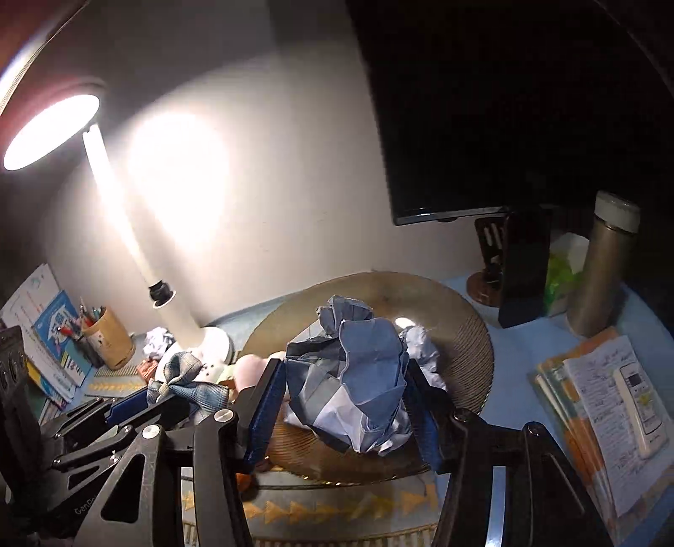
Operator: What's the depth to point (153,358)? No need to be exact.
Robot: 381 millimeters
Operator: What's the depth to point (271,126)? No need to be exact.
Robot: 279 millimeters
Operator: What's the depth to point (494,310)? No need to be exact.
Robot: 346 millimeters
